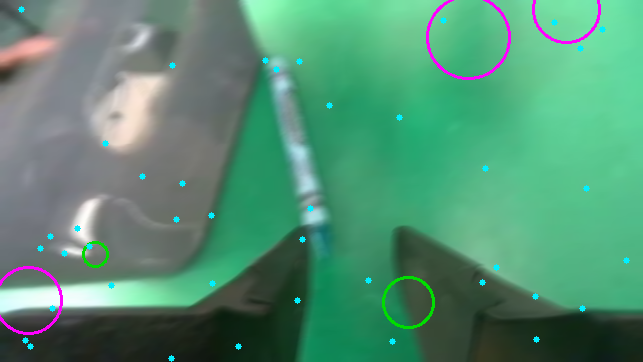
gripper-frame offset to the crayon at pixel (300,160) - 2.0 cm left / 2.1 cm up / 2.5 cm forward.
